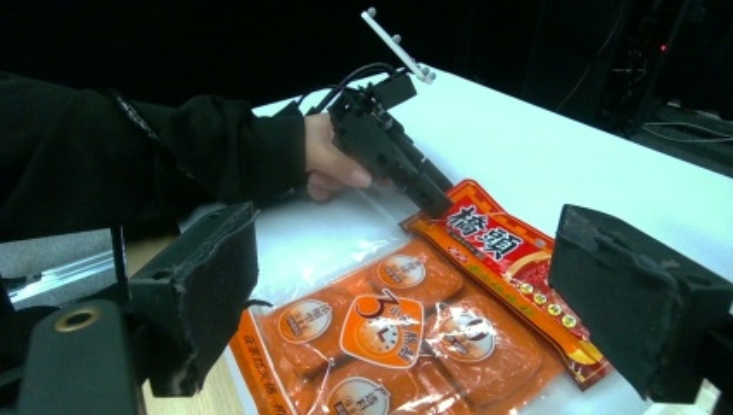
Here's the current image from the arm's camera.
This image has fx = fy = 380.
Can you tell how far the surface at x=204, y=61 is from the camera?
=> around 1073 millimeters
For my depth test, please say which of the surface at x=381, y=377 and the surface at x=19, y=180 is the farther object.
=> the surface at x=19, y=180
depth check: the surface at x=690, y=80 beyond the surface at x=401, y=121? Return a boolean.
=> true
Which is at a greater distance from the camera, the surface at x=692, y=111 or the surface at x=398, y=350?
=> the surface at x=692, y=111
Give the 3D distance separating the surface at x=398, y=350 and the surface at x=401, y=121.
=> around 349 millimeters
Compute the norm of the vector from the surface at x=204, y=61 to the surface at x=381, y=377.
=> around 1093 millimeters
